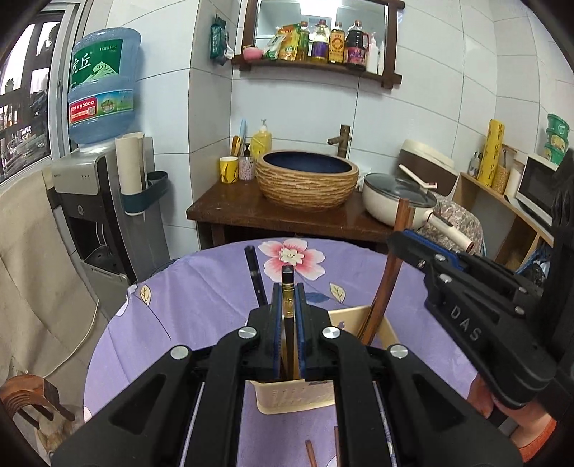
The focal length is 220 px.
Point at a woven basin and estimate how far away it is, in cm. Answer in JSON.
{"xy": [293, 179], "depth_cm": 64.2}
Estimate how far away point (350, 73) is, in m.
0.736
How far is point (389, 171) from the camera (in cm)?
100.2
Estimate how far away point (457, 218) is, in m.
0.601
